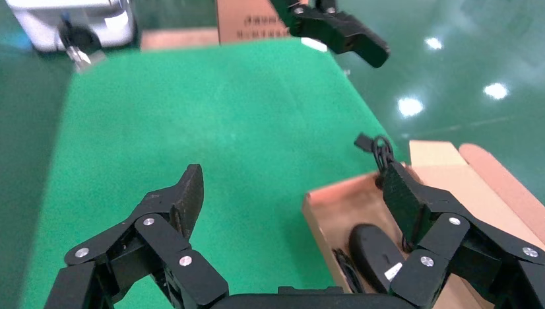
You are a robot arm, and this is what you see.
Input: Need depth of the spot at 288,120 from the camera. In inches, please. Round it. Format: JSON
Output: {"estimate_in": 23}
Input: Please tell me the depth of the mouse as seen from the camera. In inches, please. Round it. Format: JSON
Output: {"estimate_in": 15}
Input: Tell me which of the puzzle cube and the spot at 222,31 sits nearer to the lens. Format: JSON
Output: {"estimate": null}
